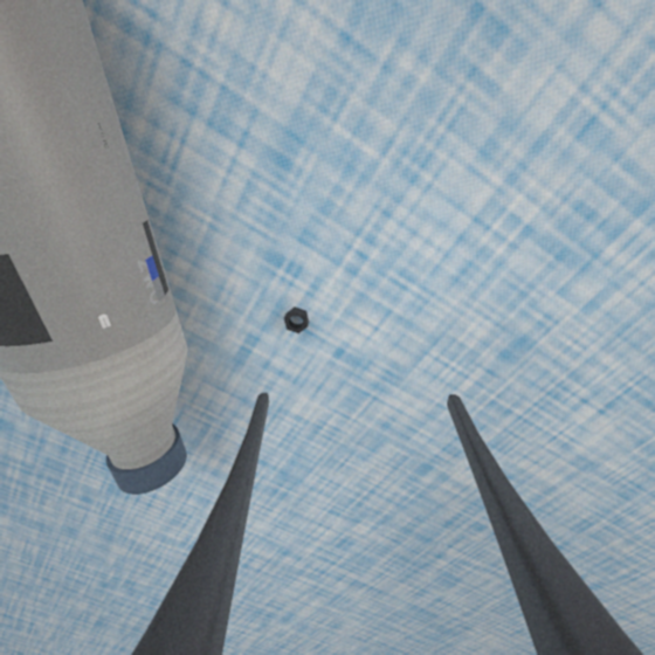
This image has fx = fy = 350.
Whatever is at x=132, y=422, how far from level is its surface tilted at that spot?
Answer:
About 46°.
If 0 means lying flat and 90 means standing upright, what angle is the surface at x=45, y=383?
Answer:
About 5°.
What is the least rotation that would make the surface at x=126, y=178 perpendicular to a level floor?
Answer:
About 8°.
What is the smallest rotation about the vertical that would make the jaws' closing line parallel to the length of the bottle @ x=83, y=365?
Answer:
About 85°.
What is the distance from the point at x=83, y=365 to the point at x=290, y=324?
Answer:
About 2.9 inches.
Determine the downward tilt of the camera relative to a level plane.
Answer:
About 62°.
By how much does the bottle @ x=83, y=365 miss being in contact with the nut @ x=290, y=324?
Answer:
About 1.6 inches.
